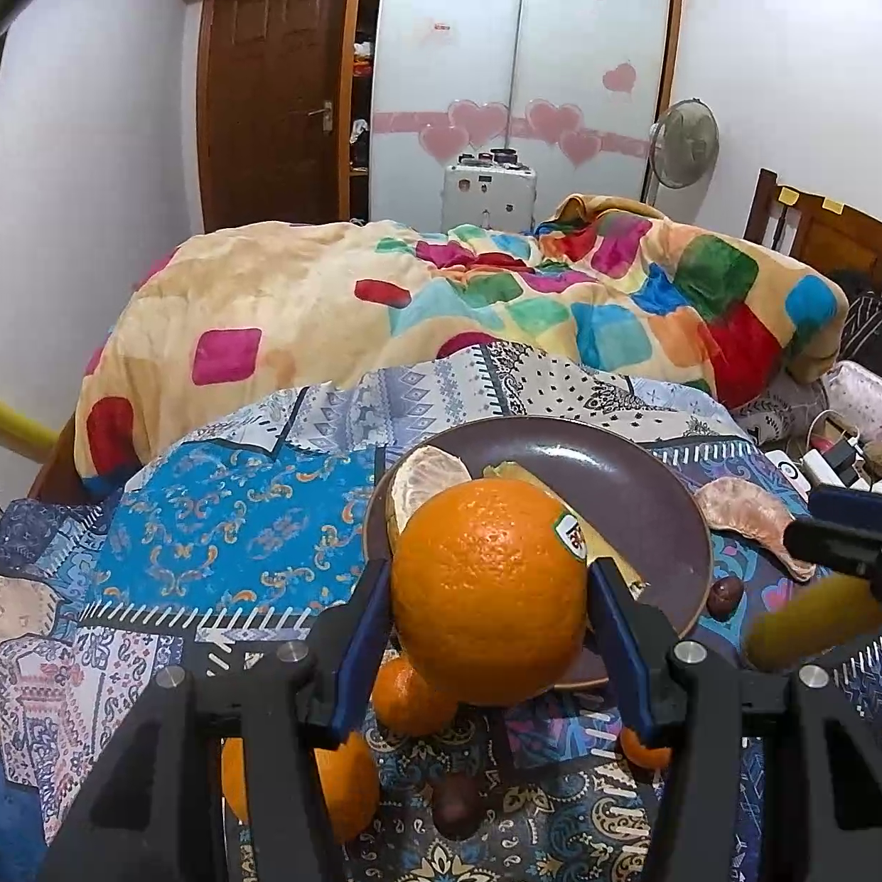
Input: Reading the photo left to right like a line of English text, do you come to the plate at (620, 487) after or before the photo's centre?
Output: After
Input: Which side of centre would the plate at (620, 487) appear on in a copy of this photo wrongly mirrored left-to-right twice, left or right?
Output: Right
